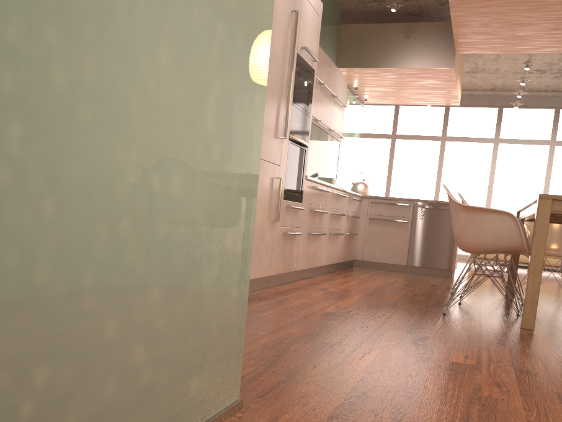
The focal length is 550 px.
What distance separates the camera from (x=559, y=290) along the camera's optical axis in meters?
6.17

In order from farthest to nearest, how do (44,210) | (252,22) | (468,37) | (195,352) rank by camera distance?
(468,37) > (252,22) > (195,352) > (44,210)

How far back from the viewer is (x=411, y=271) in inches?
259

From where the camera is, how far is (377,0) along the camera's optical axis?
291 inches

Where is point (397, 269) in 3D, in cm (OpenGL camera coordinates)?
(143, -71, -664)

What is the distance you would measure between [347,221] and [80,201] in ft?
18.0

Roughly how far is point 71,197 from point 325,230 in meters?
4.65

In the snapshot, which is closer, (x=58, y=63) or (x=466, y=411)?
(x=58, y=63)

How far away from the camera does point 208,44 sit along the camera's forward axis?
3.80 ft

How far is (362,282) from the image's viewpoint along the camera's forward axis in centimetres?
505

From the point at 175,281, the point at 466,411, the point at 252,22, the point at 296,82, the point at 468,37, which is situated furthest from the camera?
the point at 468,37

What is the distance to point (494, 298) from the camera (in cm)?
477

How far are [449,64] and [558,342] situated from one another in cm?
509

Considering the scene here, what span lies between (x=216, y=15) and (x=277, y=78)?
8.93 feet

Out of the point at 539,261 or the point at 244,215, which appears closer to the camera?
the point at 244,215

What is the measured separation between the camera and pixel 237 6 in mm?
1270

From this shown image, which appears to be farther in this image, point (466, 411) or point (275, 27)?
point (275, 27)

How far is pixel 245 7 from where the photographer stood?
1.31 m

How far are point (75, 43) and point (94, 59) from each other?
42mm

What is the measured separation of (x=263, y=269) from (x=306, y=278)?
1.08m

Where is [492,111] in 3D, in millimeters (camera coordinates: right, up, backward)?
(4216, 1961, -11189)

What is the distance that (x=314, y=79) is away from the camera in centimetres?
462

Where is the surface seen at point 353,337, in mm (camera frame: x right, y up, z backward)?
(345, -596, -2541)
